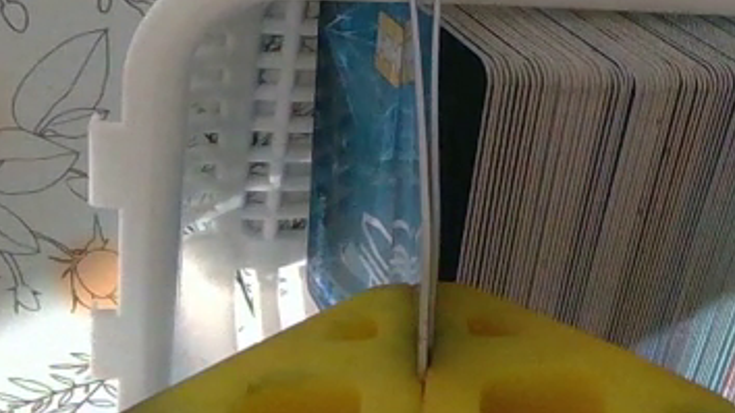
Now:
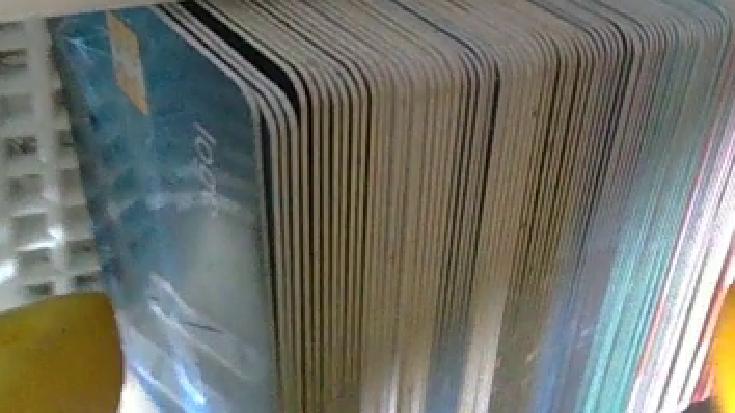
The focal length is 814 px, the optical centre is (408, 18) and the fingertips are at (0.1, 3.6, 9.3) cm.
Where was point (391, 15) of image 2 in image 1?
[564, 37]
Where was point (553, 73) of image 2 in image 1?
[675, 93]
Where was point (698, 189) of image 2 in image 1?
out of view
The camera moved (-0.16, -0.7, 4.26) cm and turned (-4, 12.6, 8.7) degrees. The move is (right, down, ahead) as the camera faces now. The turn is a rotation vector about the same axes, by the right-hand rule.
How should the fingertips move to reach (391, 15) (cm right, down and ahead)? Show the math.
Match in image 1: (564, 37)
Lens distortion: small
With the camera's turn undone = (564, 37) rotated by (4, -12.6, -8.7) degrees = (381, -30)
Disparity in y = -30 - 15 = -45 px
Pixels from centre = -30 - 18 = -48 px
Depth = (focal length · move down - pixels from centre · move ahead) / disparity = (814 · (-0.7) - (-48) · 4.26) / (-45) = (-569.8 - (-204.48)) / (-45) = -365.32 / (-45) = 8.1 cm
Right of the camera = (x - centre x) · depth / focal length = (391 - 408) · 8.1 / 814 = -0.2 cm
Down from the camera = (y - centre y) · depth / focal length = (15 - 18) · 8.1 / 814 = 0.0 cm
Offset = (right, down, depth) - fingertips = (-0.2, 0.0, 8.1) - (0.1, 3.6, 9.3) = (-0.3, -3.6, -1.2) cm
If I closed now, would that point be between the fingertips? no
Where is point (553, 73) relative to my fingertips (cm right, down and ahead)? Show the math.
Match in image 1: (675, 93)
Lens distortion: small
With the camera's turn undone = (675, 93) rotated by (4, -12.6, -8.7) degrees = (491, 8)
Disparity in y = 8 - 73 = -65 px
Pixels from centre = 8 - 18 = -10 px
Depth = (focal length · move down - pixels from centre · move ahead) / disparity = (814 · (-0.7) - (-10) · 4.26) / (-65) = (-569.8 - (-42.6)) / (-65) = -527.2 / (-65) = 8.1 cm
Right of the camera = (x - centre x) · depth / focal length = (553 - 408) · 8.1 / 814 = 1.4 cm
Down from the camera = (y - centre y) · depth / focal length = (73 - 18) · 8.1 / 814 = 0.5 cm
Offset = (right, down, depth) - fingertips = (1.4, 0.5, 8.1) - (0.1, 3.6, 9.3) = (1.3, -3.1, -1.2) cm
If I closed now, would that point be between the fingertips? no
